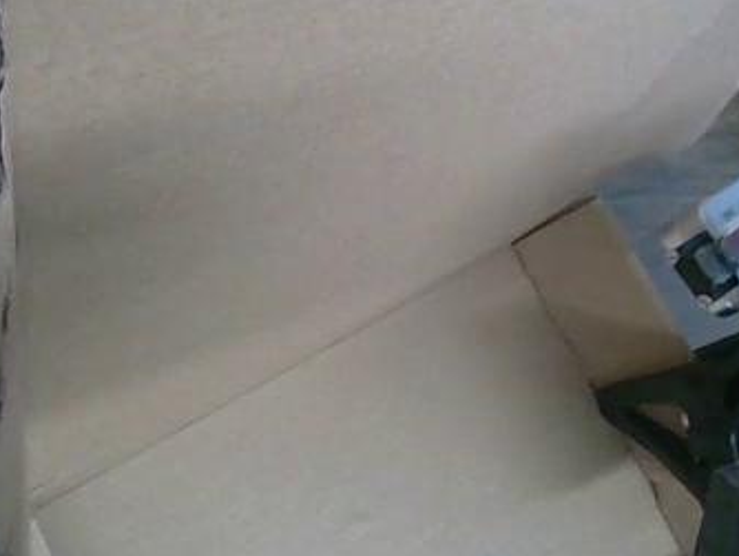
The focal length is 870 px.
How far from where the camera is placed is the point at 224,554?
1.056 ft

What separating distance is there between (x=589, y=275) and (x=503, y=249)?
0.041m

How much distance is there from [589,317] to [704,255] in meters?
0.097

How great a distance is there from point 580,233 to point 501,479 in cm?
11.4

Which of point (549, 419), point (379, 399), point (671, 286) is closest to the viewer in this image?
point (379, 399)

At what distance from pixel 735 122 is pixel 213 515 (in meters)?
0.391

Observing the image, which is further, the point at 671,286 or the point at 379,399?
the point at 671,286

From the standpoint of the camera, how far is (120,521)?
0.308 metres

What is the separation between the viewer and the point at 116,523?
1.008 ft

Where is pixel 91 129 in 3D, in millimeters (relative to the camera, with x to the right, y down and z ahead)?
(-44, -23, 133)

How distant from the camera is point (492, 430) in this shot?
1.280 feet

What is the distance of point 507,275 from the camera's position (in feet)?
1.376

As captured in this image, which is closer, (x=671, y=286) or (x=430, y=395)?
(x=430, y=395)

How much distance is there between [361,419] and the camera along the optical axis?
362mm

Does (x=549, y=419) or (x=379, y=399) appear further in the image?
(x=549, y=419)

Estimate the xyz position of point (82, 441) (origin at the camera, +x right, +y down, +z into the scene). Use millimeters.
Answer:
(-89, 51, 267)

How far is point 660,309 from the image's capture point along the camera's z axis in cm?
38.8

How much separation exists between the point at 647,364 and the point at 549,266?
61 mm

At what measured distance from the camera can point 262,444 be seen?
340 millimetres

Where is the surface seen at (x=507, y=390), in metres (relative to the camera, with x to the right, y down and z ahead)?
(0.061, 0.050, 0.400)

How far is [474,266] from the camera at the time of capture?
0.411 meters

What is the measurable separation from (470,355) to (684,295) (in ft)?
0.464

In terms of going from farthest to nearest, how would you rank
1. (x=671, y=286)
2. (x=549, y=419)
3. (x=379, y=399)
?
(x=671, y=286), (x=549, y=419), (x=379, y=399)
